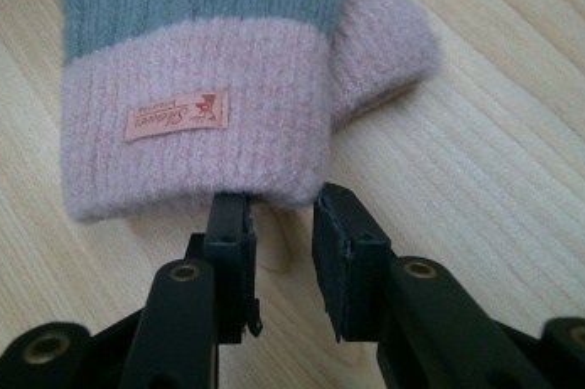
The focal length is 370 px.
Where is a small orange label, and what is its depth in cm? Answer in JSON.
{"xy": [193, 111], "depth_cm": 10.6}
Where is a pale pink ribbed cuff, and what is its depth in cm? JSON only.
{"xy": [257, 59], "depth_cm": 10.9}
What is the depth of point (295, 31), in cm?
11.0
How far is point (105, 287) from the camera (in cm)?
12.7
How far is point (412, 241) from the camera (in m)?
0.118
